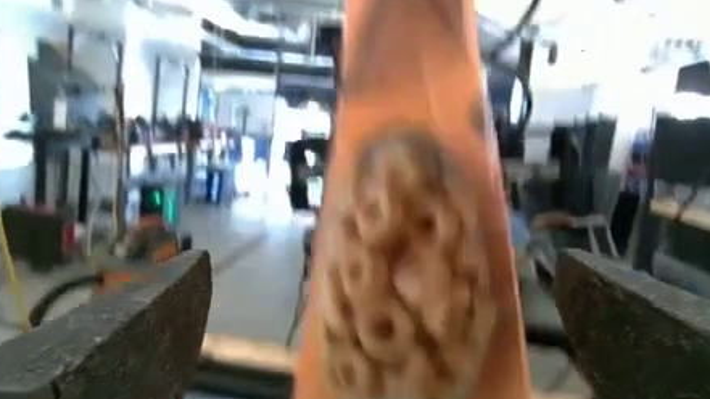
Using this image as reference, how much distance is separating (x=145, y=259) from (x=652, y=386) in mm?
2725

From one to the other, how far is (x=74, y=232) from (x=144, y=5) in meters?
2.267

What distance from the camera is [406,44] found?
0.352 feet

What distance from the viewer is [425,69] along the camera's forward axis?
108 mm

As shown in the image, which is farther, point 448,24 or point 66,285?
point 66,285

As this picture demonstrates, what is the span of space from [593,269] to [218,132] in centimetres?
515.8

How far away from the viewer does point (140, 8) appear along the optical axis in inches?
185.61

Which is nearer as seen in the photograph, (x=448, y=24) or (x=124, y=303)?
(x=124, y=303)

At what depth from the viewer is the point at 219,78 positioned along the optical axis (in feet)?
16.315

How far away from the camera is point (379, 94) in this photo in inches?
4.32

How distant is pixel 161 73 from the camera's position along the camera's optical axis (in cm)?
483.1

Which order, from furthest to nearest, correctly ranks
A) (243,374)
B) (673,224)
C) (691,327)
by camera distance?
(673,224) → (243,374) → (691,327)

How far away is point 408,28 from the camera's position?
0.106 meters

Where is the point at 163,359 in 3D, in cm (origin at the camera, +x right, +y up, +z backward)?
(-3.1, -2.6, -8.3)

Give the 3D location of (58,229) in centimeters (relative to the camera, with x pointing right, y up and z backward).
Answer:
(-208.8, -20.9, -359.8)

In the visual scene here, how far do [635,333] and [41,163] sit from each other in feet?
14.544

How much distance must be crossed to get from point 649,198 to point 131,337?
3.443m

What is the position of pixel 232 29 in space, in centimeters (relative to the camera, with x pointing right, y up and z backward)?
(-117.4, 163.2, -492.7)

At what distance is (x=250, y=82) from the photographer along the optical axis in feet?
16.518

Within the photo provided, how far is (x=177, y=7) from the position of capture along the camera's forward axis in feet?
15.704

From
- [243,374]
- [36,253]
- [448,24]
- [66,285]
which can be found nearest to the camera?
[448,24]

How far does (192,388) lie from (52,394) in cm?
68.3

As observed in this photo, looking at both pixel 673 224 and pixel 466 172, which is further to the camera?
pixel 673 224
